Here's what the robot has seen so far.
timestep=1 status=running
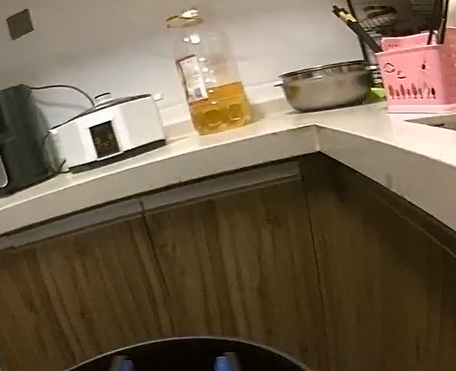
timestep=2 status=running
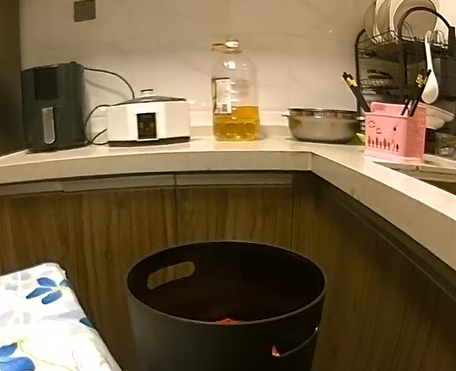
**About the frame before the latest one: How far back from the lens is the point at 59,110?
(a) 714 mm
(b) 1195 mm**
(b)

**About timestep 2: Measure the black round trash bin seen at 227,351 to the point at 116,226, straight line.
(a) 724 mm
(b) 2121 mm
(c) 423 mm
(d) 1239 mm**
(a)

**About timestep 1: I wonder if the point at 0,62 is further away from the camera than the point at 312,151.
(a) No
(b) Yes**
(b)

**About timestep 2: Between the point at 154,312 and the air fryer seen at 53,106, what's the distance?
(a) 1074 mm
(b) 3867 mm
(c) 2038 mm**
(a)

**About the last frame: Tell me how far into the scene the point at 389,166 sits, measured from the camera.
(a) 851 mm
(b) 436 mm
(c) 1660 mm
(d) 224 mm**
(a)

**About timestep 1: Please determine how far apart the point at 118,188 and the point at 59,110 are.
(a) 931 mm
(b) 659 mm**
(b)

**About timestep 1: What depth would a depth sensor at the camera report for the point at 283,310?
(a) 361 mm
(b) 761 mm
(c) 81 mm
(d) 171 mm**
(b)

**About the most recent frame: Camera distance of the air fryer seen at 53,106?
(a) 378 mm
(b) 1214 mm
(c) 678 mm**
(b)

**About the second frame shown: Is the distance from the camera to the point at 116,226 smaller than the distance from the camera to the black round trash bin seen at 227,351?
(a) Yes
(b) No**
(b)

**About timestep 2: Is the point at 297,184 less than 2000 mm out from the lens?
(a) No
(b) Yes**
(b)

